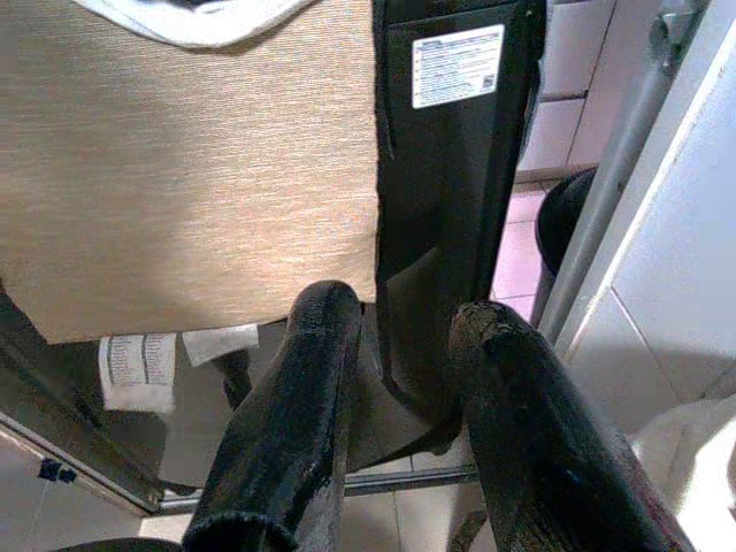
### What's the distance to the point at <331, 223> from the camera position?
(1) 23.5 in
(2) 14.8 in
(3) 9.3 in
(2)

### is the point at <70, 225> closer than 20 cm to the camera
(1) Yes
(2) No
(2)

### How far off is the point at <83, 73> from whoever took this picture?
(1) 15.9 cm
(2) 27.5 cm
(2)

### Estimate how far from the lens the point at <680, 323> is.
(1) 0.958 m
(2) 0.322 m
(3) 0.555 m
(2)

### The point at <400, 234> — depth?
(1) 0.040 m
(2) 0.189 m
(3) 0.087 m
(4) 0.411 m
(4)

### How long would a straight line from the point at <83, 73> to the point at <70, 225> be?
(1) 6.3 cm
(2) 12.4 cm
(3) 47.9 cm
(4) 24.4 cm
(2)

